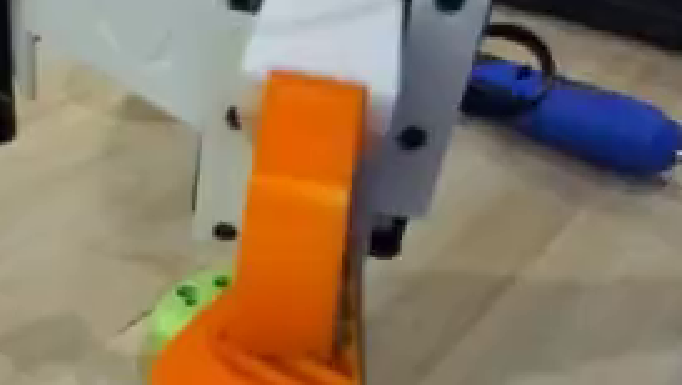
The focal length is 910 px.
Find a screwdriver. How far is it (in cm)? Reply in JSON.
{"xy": [595, 126], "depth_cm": 57.9}
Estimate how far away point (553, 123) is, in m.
0.599
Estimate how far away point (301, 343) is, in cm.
16.0
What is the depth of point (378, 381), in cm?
42.6
